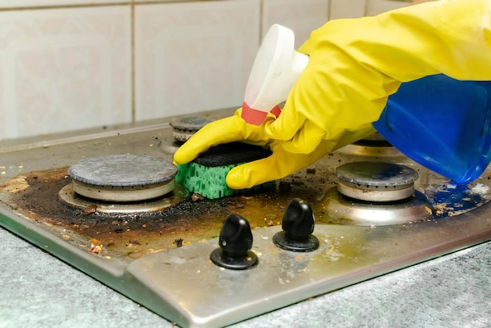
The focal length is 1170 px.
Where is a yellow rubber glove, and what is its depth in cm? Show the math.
Position in the image: (252, 137)
Endpoints: (182, 145), (372, 133)
Apparent size = √((372 − 182)² + (145 − 133)²) = 190 px
Actual size ≈ 17.3 cm
Distance from the camera = focal length × actual size / apparent size = 1170 × 17.3 / 190 = 106.5 cm
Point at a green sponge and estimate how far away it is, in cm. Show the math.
Position in the image: (218, 169)
Endpoints: (180, 183), (270, 151)
Apparent size = √((270 − 180)² + (183 − 151)²) = 96 px
Actual size ≈ 8.6 cm
Distance from the camera = focal length × actual size / apparent size = 1170 × 8.6 / 96 = 104.8 cm
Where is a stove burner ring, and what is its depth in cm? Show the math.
Position in the image: (122, 177)
Endpoints: (71, 177), (174, 176)
Apparent size = √((174 − 71)² + (177 − 176)²) = 103 px
Actual size ≈ 9.0 cm
Distance from the camera = focal length × actual size / apparent size = 1170 × 9.0 / 103 = 102.2 cm
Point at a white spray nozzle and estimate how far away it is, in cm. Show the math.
Position in the image: (272, 74)
Endpoints: (253, 123), (289, 29)
Apparent size = √((289 − 253)² + (123 − 29)²) = 101 px
Actual size ≈ 8.6 cm
Distance from the camera = focal length × actual size / apparent size = 1170 × 8.6 / 101 = 99.6 cm
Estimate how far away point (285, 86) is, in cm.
99.6
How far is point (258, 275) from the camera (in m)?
0.88
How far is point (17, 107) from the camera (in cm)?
121.2
